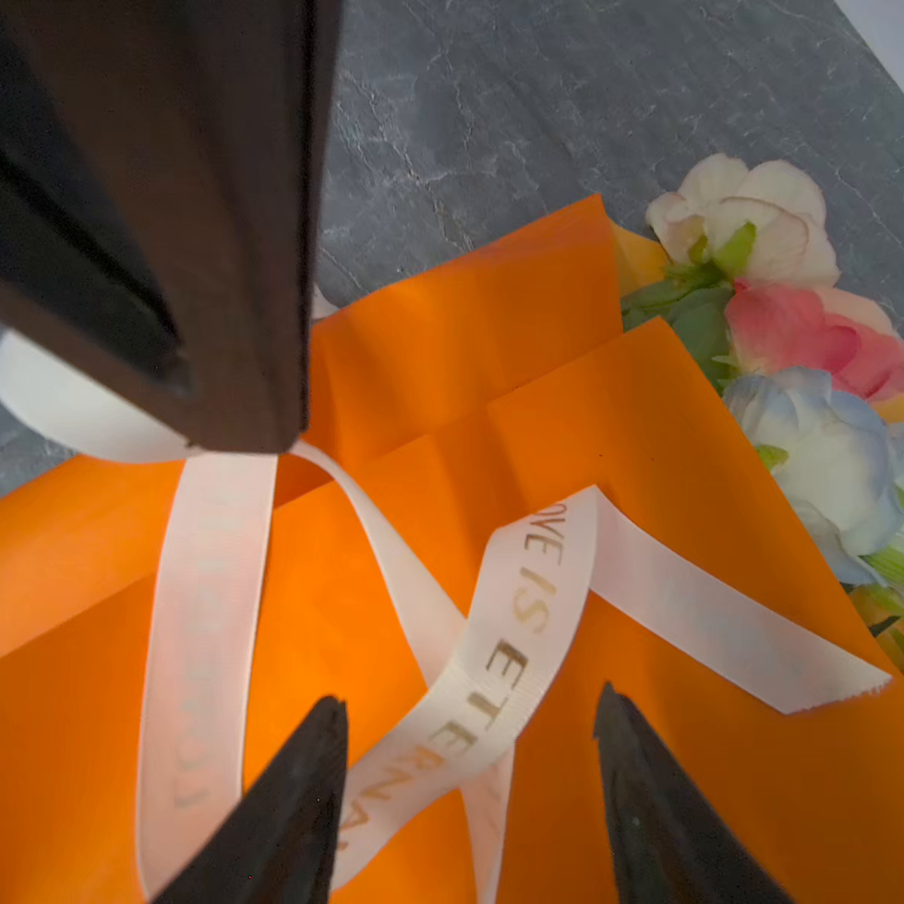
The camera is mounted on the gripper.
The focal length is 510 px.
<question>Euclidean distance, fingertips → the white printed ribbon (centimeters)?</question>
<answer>1.7</answer>
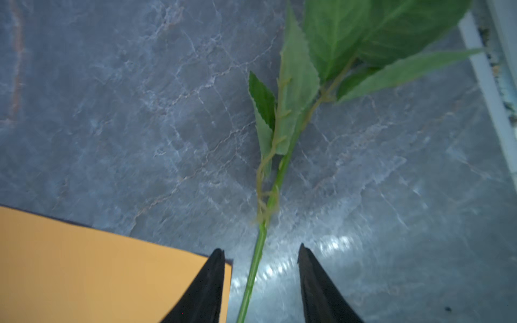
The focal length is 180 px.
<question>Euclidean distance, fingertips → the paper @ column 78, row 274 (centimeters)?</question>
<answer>16.2</answer>
